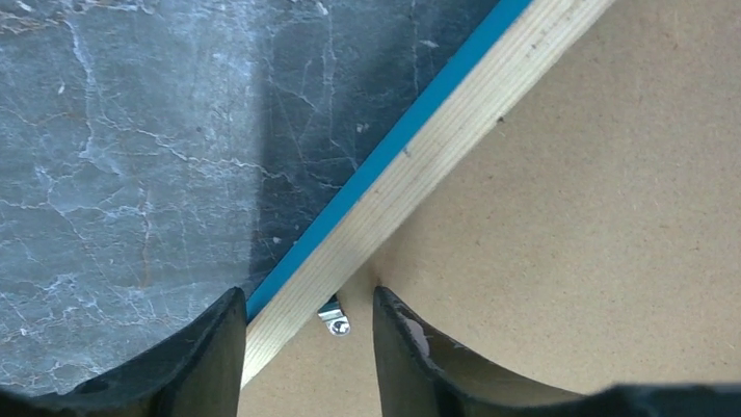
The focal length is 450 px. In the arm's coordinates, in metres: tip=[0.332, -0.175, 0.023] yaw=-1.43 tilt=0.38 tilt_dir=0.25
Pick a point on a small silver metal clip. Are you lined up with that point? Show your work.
Small silver metal clip: at (336, 322)
Spot straight below the gripper: (308, 298)
Gap right in the picture ≈ 0.009 m
Gap up in the picture ≈ -0.014 m
Picture right, in the arm's axes = (cos(yaw), sin(yaw)) = (cos(-1.43), sin(-1.43)) = (0.140, -0.990)
Picture up, in the arm's axes = (-sin(yaw), cos(yaw)) = (0.990, 0.140)
Move = gap right · picture right + gap up · picture up = 0.009 · (0.140, -0.990) + (-0.014) · (0.990, 0.140) = (-0.013, -0.011) m
New position = tip + move = (0.332, -0.175) + (-0.013, -0.011) = (0.319, -0.186) m
Length of the move = √((-0.013)² + (-0.011)²) = 0.017 m
Lined up (within 0.02 m)? 0.017 < 0.02, so yes
